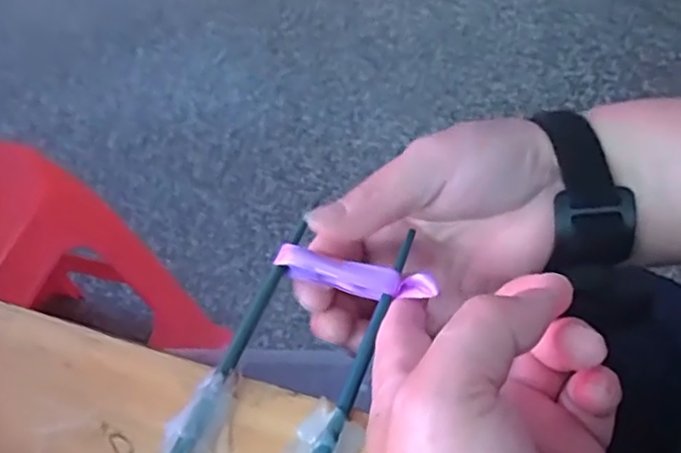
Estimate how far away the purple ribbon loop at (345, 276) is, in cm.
27.3
